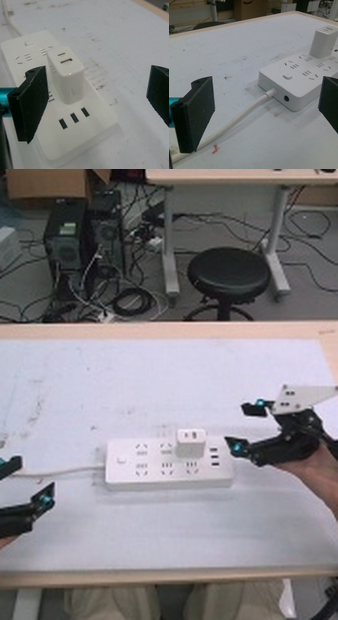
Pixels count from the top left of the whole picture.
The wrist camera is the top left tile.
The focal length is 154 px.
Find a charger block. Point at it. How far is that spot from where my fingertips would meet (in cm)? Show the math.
Where the fingertips would meet: pixel (97, 93), depth ≈ 11.2 cm
Charger block: pixel (65, 74), depth ≈ 14.4 cm
Ahead = object depth - fingertip depth = 14.4 - 11.2 = 3.2 cm
Right of the fingertips ≈ -2.8 cm
Down from the fingertips ≈ -1.6 cm
Distance = sqrt(ahead^2 + right^2 + down^2) = sqrt(3.2^2 + (-2.8)^2 + (-1.6)^2) = 4.5 cm
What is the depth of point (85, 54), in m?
0.285
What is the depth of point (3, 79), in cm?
24.0
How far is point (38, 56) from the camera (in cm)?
23.2
